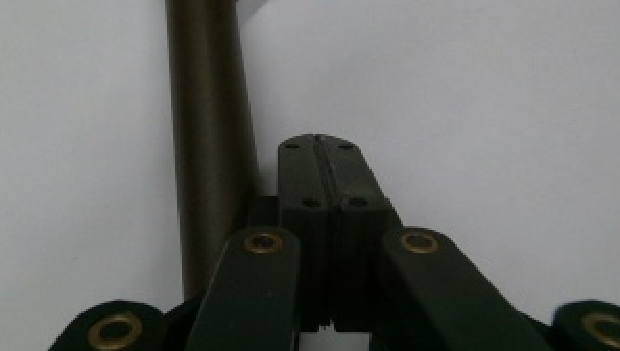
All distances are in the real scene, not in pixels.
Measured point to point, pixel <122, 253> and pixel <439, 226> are 3.0 in apart.
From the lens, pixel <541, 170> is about 4.6 in away.
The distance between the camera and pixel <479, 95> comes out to 4.8 in.
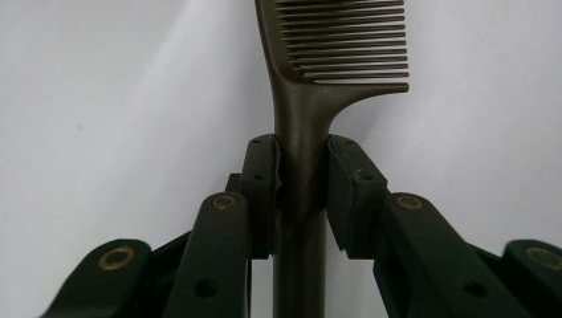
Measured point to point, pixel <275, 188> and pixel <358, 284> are 2.9 in apart.
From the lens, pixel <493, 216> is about 4.8 in away.
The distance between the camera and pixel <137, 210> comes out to 5.4 in.
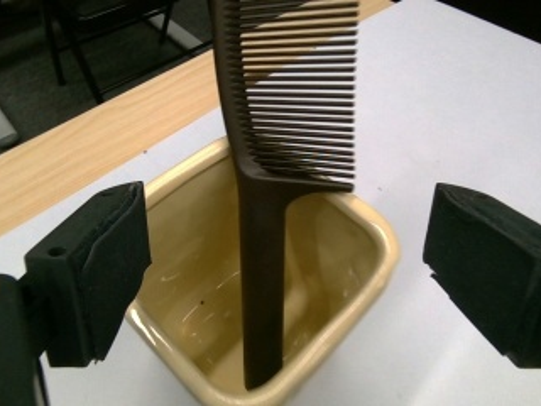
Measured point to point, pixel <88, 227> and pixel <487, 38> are 18.2 in apart.
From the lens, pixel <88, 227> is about 3.0 in away.
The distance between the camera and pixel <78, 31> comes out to 34.2 in.
